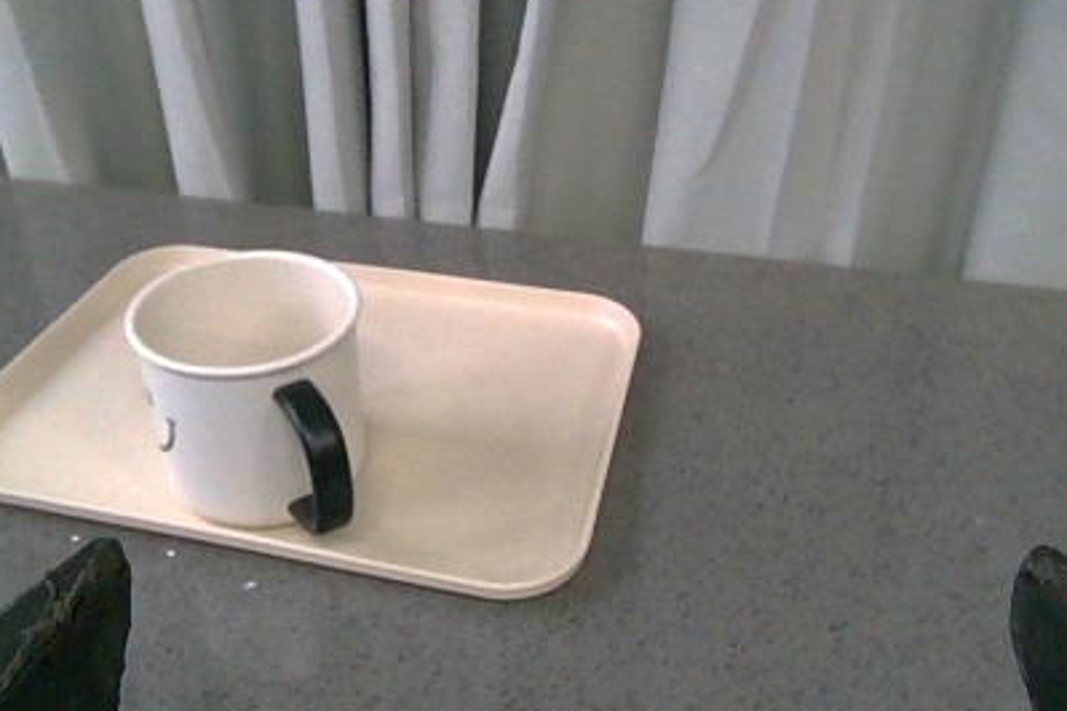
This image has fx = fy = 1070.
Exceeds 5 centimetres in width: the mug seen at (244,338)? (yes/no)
yes

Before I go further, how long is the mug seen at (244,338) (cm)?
11.9

